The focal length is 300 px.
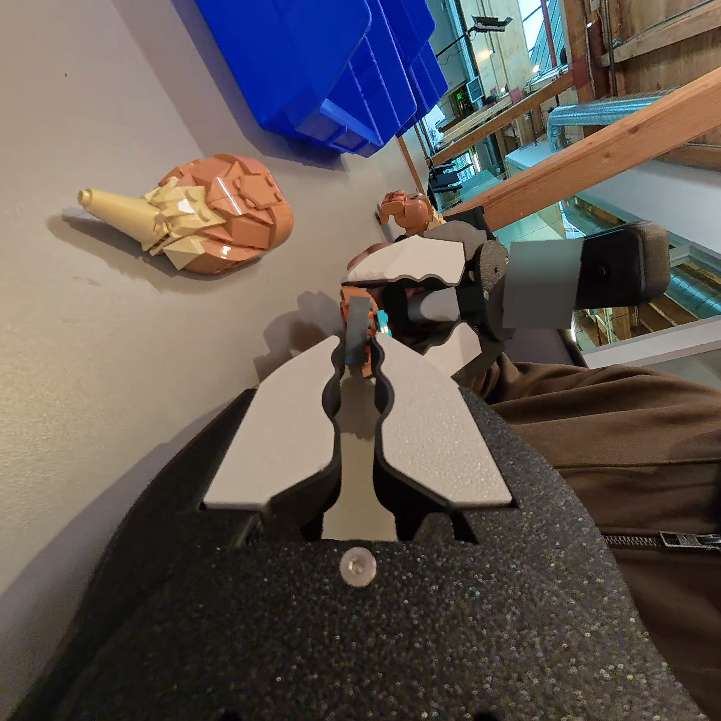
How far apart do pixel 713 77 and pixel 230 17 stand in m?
1.95

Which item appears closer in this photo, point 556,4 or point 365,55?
point 365,55

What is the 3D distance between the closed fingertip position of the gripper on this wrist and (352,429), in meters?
0.10

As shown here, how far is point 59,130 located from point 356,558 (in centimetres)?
17.0

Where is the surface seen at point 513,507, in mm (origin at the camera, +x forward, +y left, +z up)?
(63, -32, -30)

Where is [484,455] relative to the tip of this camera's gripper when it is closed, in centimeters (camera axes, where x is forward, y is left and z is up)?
(-7.1, -3.1, -3.2)

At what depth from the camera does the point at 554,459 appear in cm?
29.7

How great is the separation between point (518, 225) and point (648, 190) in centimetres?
135.8

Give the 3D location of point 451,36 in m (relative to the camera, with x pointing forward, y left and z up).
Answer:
(4.894, -1.467, 5.240)

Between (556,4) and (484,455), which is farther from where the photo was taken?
(556,4)

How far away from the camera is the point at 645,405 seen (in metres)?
0.32

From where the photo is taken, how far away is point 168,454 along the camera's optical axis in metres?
0.11

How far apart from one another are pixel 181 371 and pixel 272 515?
84 mm

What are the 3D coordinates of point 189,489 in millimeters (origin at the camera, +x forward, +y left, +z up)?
(66, 37, -28)

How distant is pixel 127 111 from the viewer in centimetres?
13.7

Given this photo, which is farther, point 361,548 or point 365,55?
point 365,55

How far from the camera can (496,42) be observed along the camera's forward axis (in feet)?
15.73

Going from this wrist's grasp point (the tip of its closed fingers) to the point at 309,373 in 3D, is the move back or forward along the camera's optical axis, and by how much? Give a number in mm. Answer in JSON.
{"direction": "back", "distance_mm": 43}

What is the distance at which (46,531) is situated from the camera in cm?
7.8

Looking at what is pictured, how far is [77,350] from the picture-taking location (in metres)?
0.10

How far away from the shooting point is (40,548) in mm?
76

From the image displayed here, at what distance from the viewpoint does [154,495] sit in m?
0.06

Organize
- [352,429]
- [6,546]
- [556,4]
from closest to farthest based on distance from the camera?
[6,546]
[352,429]
[556,4]

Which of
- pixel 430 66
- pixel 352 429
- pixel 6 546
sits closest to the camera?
pixel 6 546

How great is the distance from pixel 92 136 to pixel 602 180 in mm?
1923

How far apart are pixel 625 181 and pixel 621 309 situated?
1.65 m

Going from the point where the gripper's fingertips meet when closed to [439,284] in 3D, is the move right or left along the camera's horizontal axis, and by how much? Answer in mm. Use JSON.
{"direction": "right", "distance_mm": 49}
